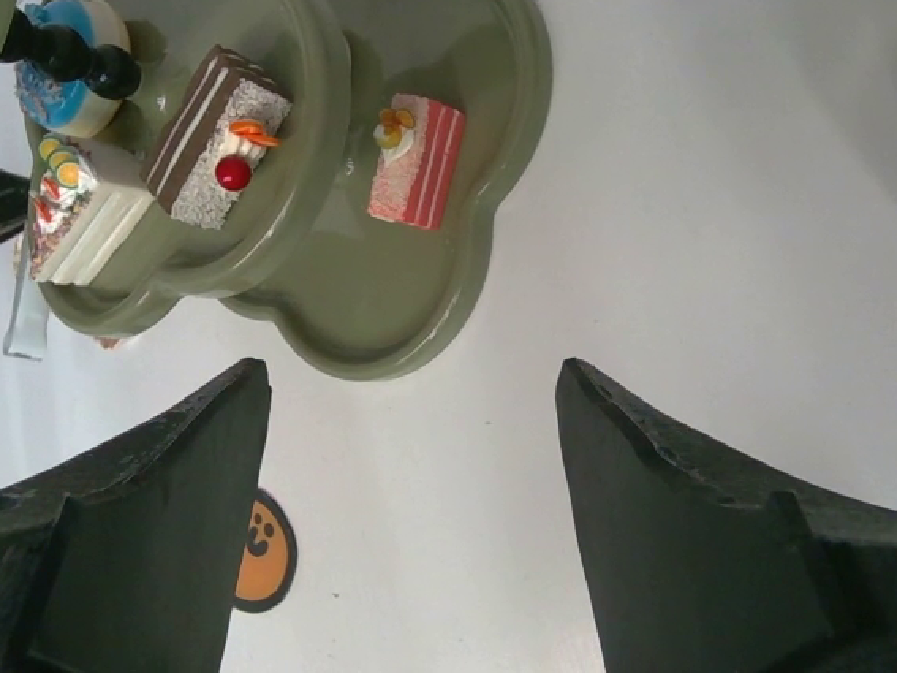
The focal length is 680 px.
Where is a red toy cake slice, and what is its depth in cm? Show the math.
Pixel: (421, 125)
Edges: (399, 222), (426, 98)
Span in the image = √((426 - 399)² + (222 - 98)²) = 127 px
Physical span ≈ 6.4 cm
Distance from the camera = focal length × physical span / span in the image = 680 × 6.4 / 127 = 34.3 cm
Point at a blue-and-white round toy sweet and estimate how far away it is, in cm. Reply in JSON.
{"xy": [71, 111], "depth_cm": 31.6}
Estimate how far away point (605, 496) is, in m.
0.11
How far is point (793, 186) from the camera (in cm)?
27.7
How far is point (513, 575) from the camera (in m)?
0.34
